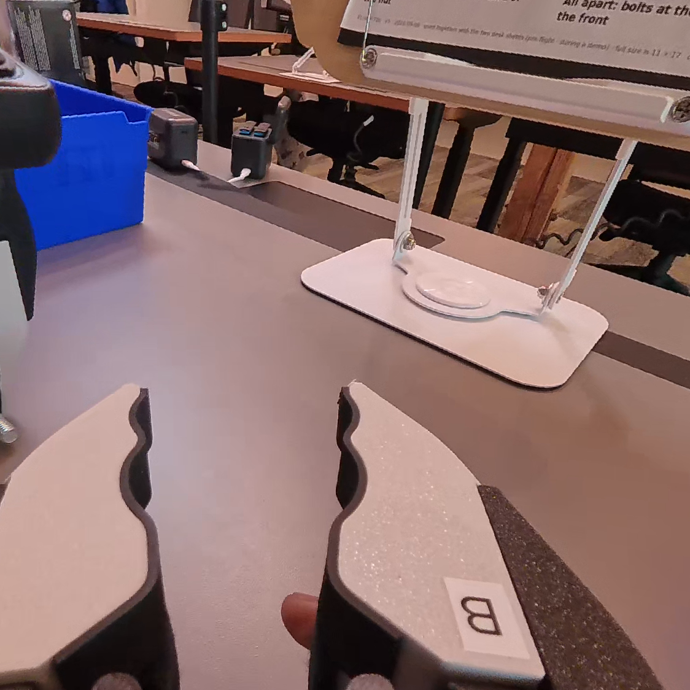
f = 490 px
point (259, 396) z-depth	30.0cm
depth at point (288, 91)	225.3cm
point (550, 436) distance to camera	32.3cm
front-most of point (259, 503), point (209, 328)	point (259, 503)
